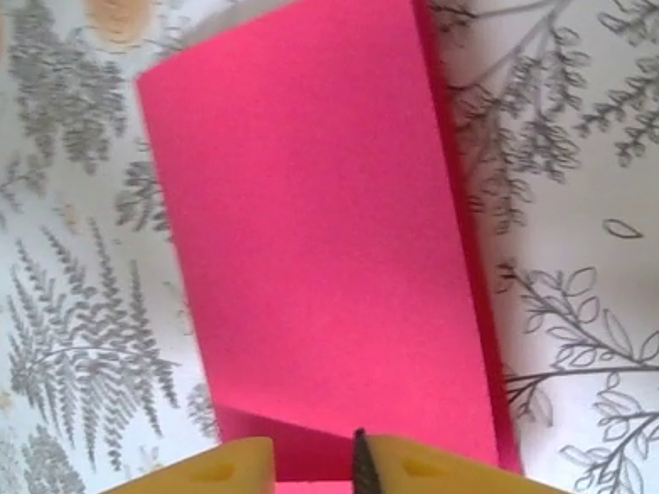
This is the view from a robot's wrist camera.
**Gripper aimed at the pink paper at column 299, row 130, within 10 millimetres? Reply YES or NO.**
NO

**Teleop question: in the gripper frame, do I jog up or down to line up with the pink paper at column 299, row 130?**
up

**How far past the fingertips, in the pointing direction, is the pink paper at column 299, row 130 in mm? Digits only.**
65

